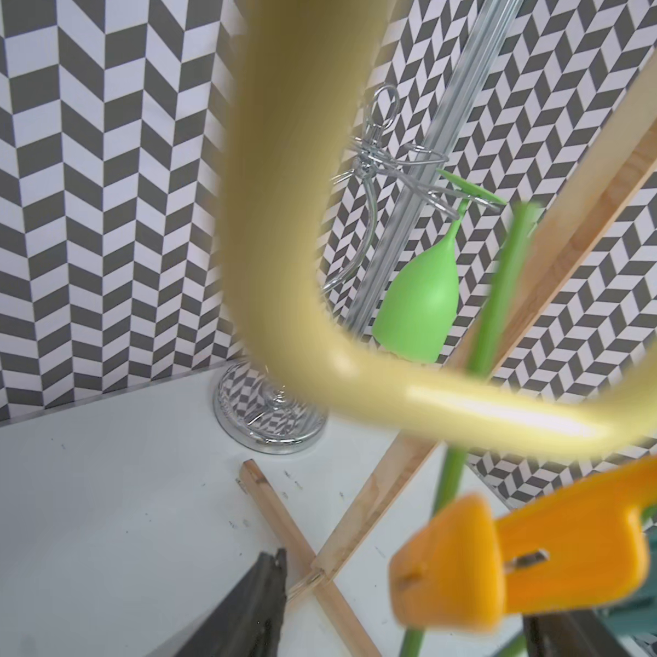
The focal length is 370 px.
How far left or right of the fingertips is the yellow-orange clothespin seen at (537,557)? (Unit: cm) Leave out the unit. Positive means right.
+2.8
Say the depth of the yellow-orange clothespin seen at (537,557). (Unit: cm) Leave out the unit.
6.7
